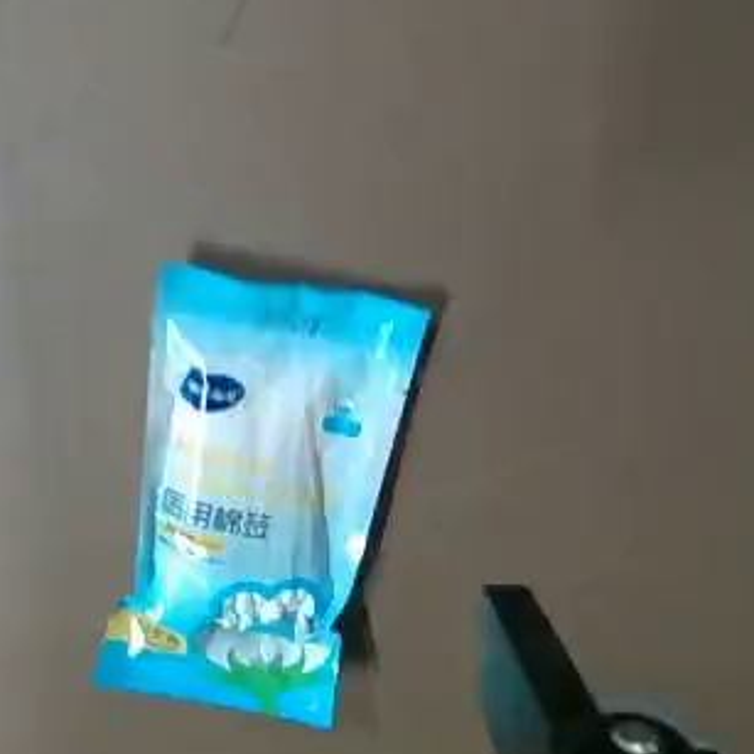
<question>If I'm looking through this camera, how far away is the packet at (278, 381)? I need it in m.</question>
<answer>0.340 meters</answer>
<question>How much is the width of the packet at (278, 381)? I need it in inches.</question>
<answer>3.4 inches</answer>
